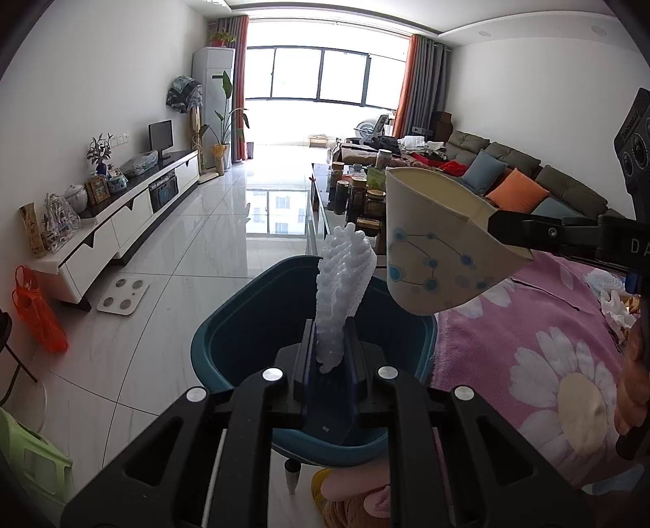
### does the spot at (345, 127) sit further than 7.5 m away from the lens
No.

### How far back from the lens is the white scale?
Around 0.91 m.

